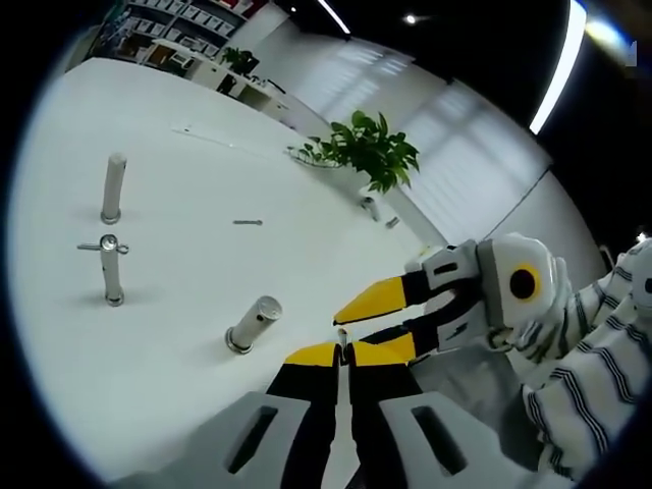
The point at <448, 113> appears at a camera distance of 212.3 centimeters.
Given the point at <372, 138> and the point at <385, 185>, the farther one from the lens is the point at <385, 185>.
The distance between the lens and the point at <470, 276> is 15.0 centimeters.
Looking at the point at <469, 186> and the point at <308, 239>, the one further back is the point at <469, 186>.
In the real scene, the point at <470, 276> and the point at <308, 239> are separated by 28.9 centimeters, point to point.
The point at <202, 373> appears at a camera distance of 11.9 centimeters.
